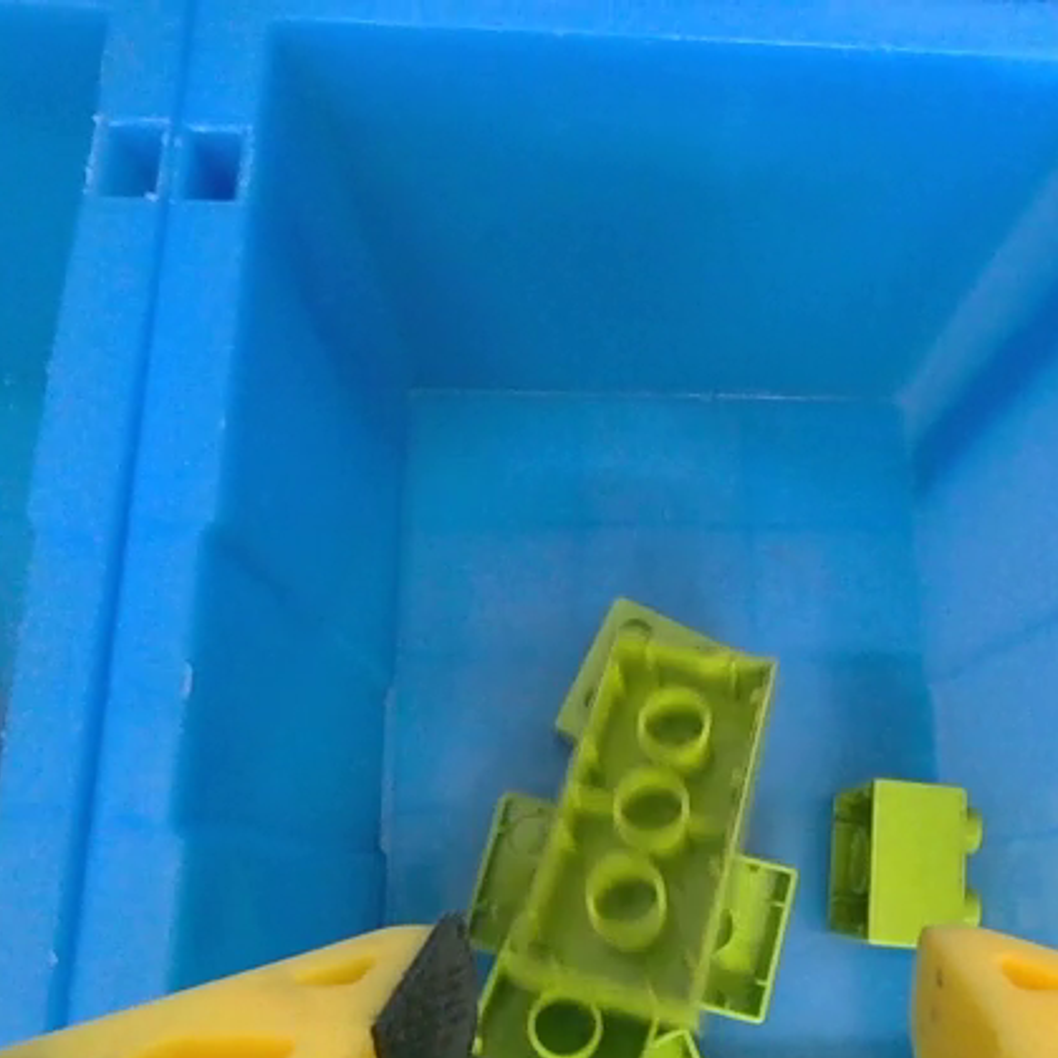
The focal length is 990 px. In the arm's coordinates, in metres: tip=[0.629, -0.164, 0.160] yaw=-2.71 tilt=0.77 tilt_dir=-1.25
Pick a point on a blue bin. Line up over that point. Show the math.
Blue bin: at (130, 632)
Spot straight below the gripper: (634, 957)
Offset right in the picture ≈ -0.064 m
Offset up in the picture ≈ 0.037 m
Picture right, in the arm's axes = (cos(yaw), sin(yaw)) = (cos(-2.71), sin(-2.71)) = (-0.908, -0.418)
Picture up, in the arm's axes = (-sin(yaw), cos(yaw)) = (0.418, -0.908)
Move = offset right · picture right + offset up · picture up = -0.064 · (-0.908, -0.418) + 0.037 · (0.418, -0.908) = (0.074, -0.007) m
Target = tip + move = (0.629, -0.164) + (0.074, -0.007) = (0.703, -0.171) m
Length of the move = √(0.074² + (-0.007)²) = 0.074 m
Lined up before the move (within 0.02 m)? 0.074 ≥ 0.02, so no
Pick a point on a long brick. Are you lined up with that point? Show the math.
Long brick: at (655, 804)
Spot straight below the gripper: (634, 957)
Offset right in the picture ≈ 0.003 m
Offset up in the picture ≈ 0.026 m
Picture right, in the arm's axes = (cos(yaw), sin(yaw)) = (cos(-2.71), sin(-2.71)) = (-0.908, -0.418)
Picture up, in the arm's axes = (-sin(yaw), cos(yaw)) = (0.418, -0.908)
Move = offset right · picture right + offset up · picture up = 0.003 · (-0.908, -0.418) + 0.026 · (0.418, -0.908) = (0.008, -0.025) m
Target = tip + move = (0.629, -0.164) + (0.008, -0.025) = (0.637, -0.189) m
Length of the move = √(0.008² + (-0.025)²) = 0.026 m
Lined up (within 0.02 m)? 0.026 ≥ 0.02, so no
